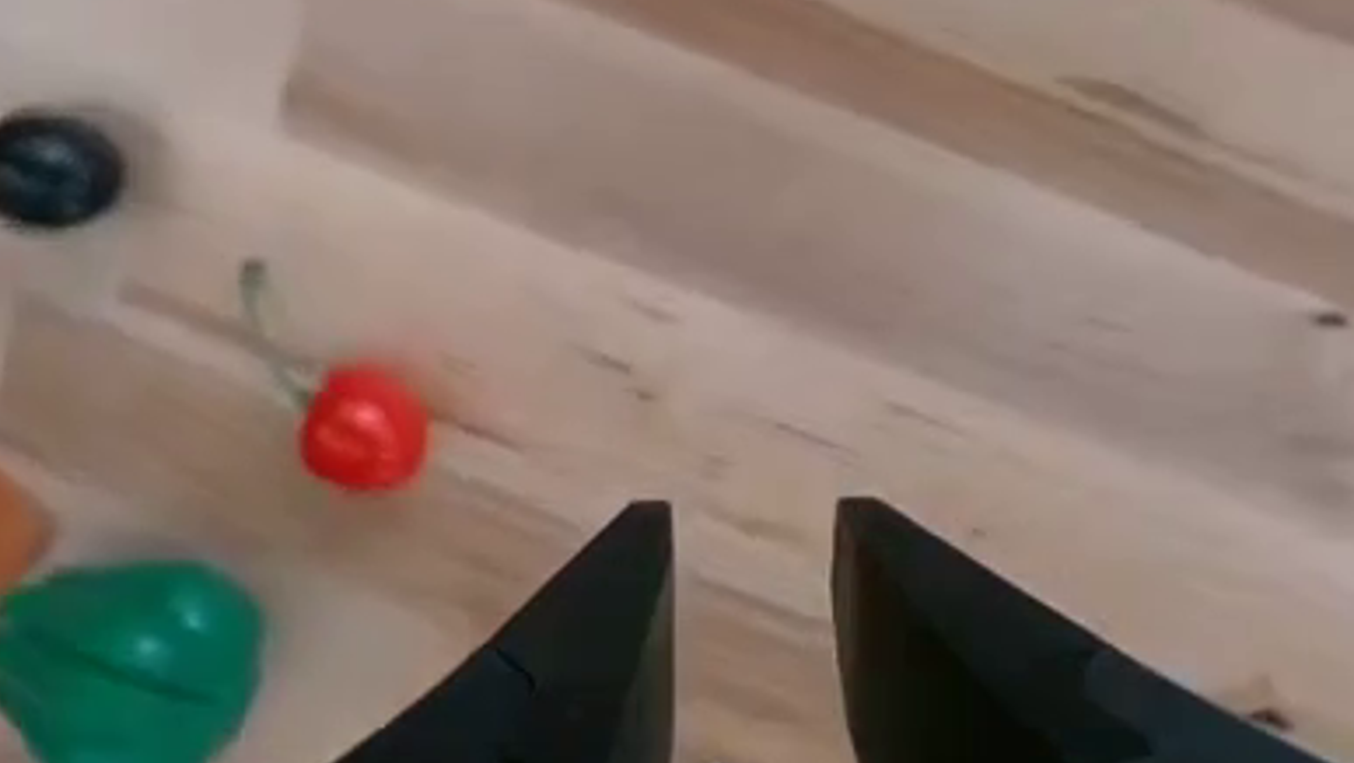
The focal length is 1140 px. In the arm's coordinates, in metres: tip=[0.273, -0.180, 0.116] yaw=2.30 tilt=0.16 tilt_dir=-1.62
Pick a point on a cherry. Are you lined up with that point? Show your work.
Cherry: pixel (362, 432)
Going straight down, the gripper lands at: (784, 292)
Gap right in the image ≈ -0.083 m
Gap up in the image ≈ -0.027 m
Image right, in the arm's axes = (cos(yaw), sin(yaw)) = (cos(2.30), sin(2.30)) = (-0.666, 0.746)
Image up, in the arm's axes = (-sin(yaw), cos(yaw)) = (-0.746, -0.666)
Move = gap right × image right + gap up × image up = -0.083 × (-0.666, 0.746) + (-0.027) × (-0.746, -0.666) = (0.075, -0.044) m
New position = tip + move = (0.273, -0.180) + (0.075, -0.044) = (0.348, -0.224) m
Distance to move = √(0.075² + (-0.044)²) = 0.087 m
Lined up (within 0.02 m)? 0.087 ≥ 0.02, so no
